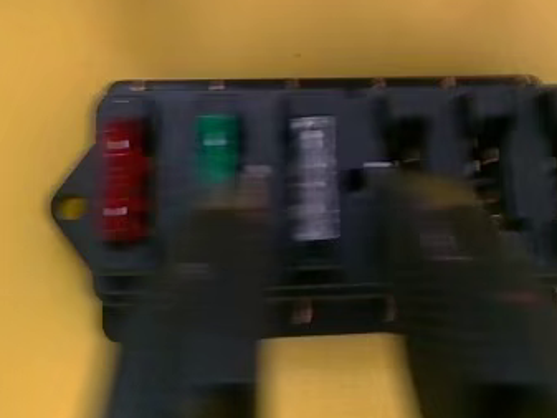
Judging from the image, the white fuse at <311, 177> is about 0.8 inches long.
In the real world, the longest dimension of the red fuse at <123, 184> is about 0.8 inches.
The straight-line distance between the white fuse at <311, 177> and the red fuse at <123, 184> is 1.2 inches.
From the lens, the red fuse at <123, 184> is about 4.2 inches away.
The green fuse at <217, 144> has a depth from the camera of 4.3 inches.
